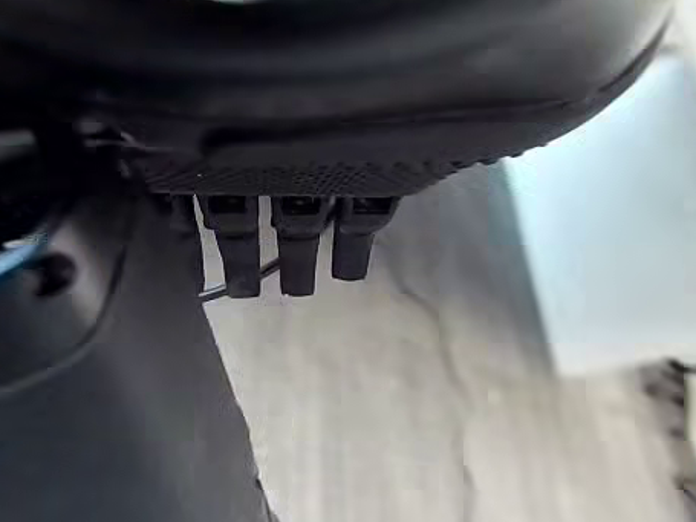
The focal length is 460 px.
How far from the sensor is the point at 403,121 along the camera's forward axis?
0.210 feet

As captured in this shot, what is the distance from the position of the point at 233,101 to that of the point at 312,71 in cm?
1.1

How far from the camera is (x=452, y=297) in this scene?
0.961 meters

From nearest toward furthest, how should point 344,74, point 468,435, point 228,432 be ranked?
point 344,74
point 228,432
point 468,435

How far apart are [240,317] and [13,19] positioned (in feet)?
2.273

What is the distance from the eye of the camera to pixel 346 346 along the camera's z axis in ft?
2.636

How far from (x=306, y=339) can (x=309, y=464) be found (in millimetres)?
187

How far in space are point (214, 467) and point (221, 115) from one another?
0.055m

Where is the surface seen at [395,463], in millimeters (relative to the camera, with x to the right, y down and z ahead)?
(75, 333, 800)

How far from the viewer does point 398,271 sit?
905mm

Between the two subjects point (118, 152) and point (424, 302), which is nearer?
point (118, 152)

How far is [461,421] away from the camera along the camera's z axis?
2.933 feet

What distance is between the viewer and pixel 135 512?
64mm

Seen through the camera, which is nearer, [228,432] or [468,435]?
[228,432]

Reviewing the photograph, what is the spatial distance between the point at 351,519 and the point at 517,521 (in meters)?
0.355

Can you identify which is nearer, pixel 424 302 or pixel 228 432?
pixel 228 432

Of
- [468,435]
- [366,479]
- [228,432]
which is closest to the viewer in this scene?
[228,432]

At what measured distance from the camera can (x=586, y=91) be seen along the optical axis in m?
0.066

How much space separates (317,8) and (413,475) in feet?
2.834

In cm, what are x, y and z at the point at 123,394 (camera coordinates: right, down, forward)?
(-2.9, 1.7, 5.7)

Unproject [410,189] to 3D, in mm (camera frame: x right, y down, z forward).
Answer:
(12, -14, 88)

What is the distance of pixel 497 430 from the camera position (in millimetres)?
936

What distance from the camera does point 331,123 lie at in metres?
0.063
